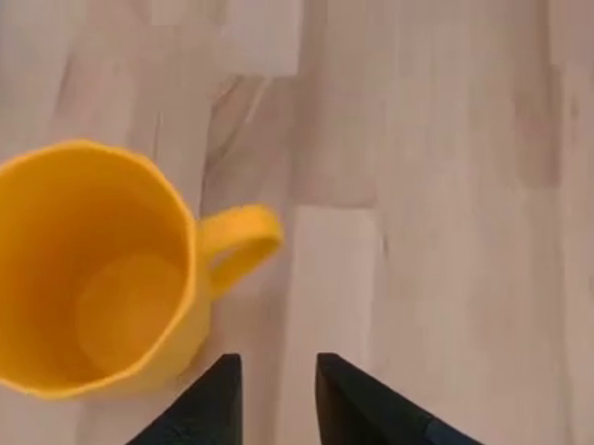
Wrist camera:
Along the approach vector, what's the offset from the TCP to the mug (metres)?
Estimated 0.148 meters.
Where is the mug left-right relative to the gripper fingers, and how far (metres)?
Something like 0.085 meters left.
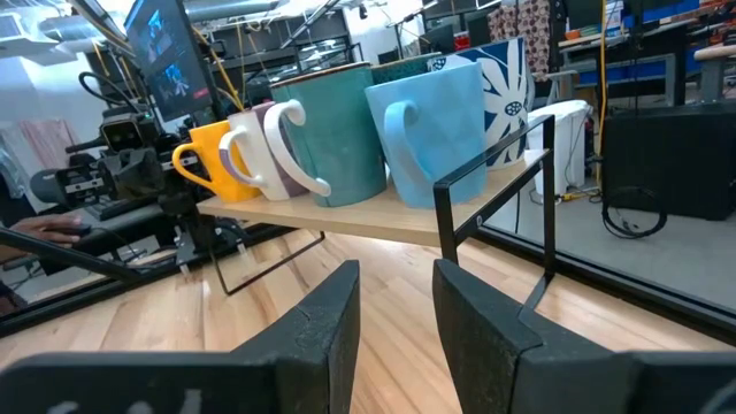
Along the approach vector, what's the offset from the TCP to the mug at (x=338, y=170) (metres)?
Estimated 0.232 meters.
Where is the mug at (x=338, y=170) left-right relative to the gripper fingers, and how far (metres)?
Something like 0.034 meters left.
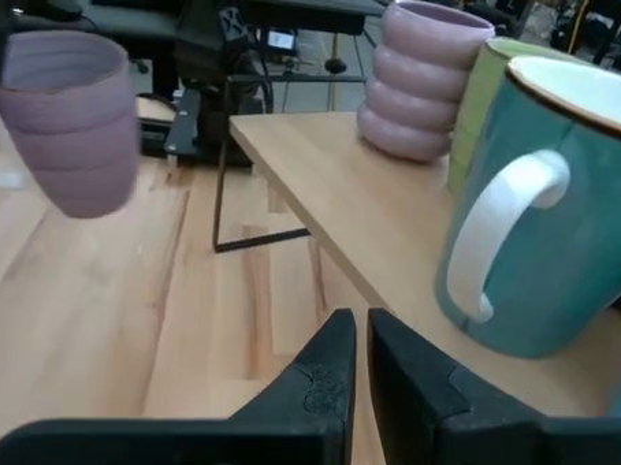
Along the approach vector, what's the offset from the TCP to the mug at (x=594, y=179) (metres)?
Estimated 0.057 meters.
Where is the white handle at (x=531, y=183) left-right relative to the gripper fingers, and how far (metres)?
Something like 0.060 meters right.
